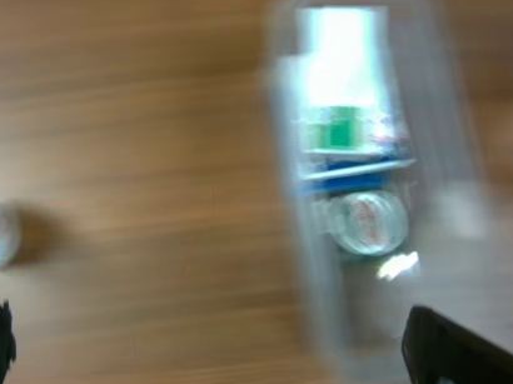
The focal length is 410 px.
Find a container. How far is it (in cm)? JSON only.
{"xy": [387, 195], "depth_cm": 37.9}
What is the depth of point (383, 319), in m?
0.379
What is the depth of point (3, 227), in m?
0.364
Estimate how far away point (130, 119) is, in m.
0.403
